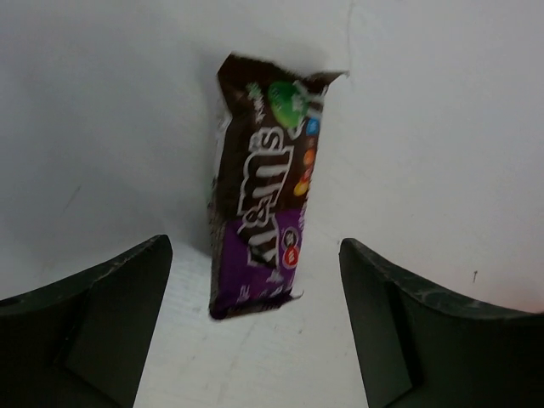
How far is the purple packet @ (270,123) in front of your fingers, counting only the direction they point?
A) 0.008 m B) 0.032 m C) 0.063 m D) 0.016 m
B
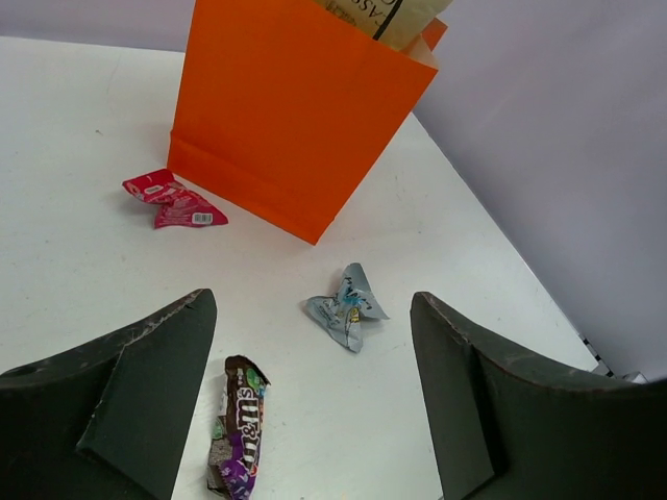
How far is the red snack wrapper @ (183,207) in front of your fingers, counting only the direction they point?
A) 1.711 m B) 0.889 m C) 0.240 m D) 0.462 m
C
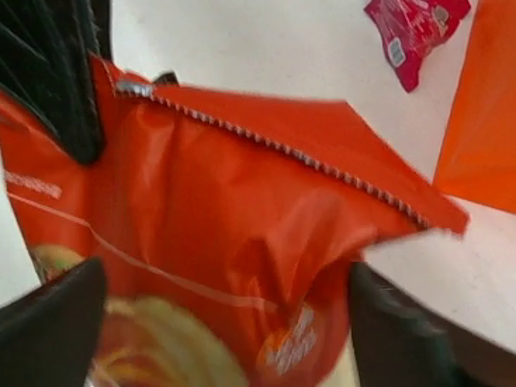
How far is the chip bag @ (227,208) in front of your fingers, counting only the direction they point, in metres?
0.014 m
